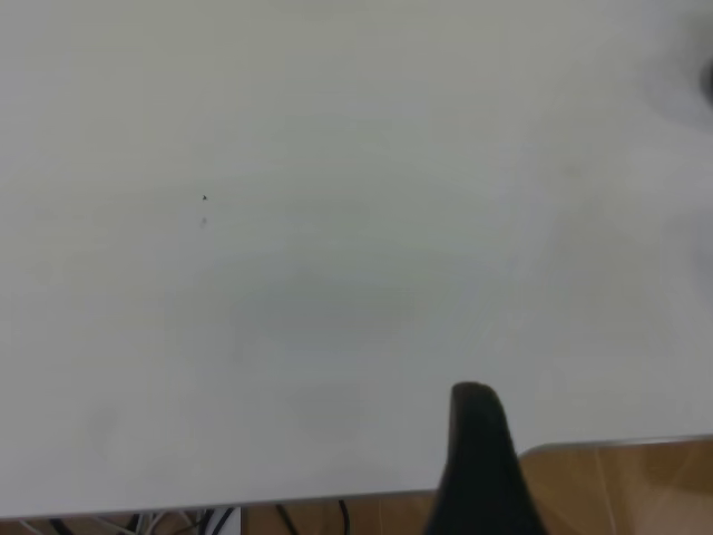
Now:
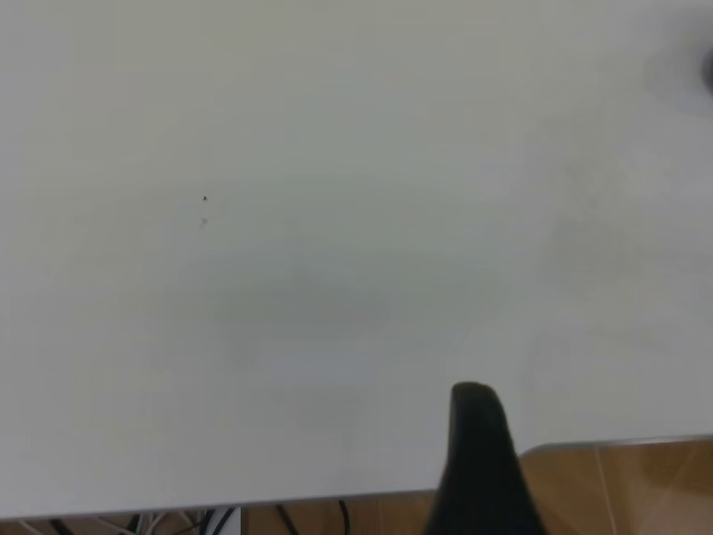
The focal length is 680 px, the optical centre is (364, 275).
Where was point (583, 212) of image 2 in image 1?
[583, 212]
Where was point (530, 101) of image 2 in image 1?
[531, 102]
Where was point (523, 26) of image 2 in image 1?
[523, 26]
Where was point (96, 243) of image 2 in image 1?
[97, 243]
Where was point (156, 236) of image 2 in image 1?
[157, 236]
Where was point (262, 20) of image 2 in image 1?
[263, 20]
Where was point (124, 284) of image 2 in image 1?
[125, 284]
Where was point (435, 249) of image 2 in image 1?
[435, 249]
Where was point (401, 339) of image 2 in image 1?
[402, 339]
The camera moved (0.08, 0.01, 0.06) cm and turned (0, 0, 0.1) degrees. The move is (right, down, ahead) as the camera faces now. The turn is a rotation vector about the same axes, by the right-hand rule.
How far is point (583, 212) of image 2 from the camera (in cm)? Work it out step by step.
Match in image 1: (583, 212)
Lens distortion: small
Without the rotation = (583, 212) rotated by (0, 0, -0.1) degrees = (583, 212)
Shift in x = 583 − 583 = 0 px, too small to triangulate
Estimated depth ≈ 54.8 cm
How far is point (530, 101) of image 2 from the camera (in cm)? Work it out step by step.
Match in image 1: (531, 102)
Lens distortion: small
Without the rotation = (531, 102) rotated by (0, 0, -0.1) degrees = (531, 102)
Shift in x = 531 − 530 = 1 px, too small to triangulate
Estimated depth ≈ 59.4 cm
